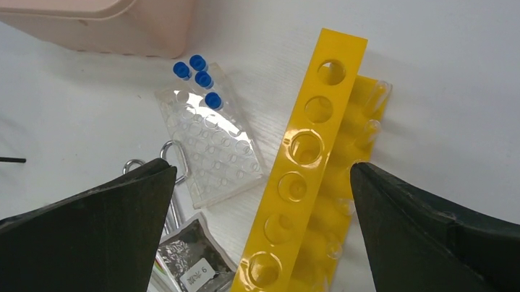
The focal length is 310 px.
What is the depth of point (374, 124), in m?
0.23
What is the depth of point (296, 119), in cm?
24.3
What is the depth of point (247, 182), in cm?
32.8
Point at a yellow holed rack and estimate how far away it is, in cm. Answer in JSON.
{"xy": [328, 136], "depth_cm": 23.6}
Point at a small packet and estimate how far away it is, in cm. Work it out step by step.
Position in the image: (197, 261)
Endpoints: (173, 280), (222, 249)
Size in the image = √((222 − 173)² + (280 − 249)²) = 58 px
Actual size ≈ 5.4 cm
Distance from the camera = focal length × actual size ÷ size in the image = 310 × 5.4 ÷ 58 = 28.9 cm
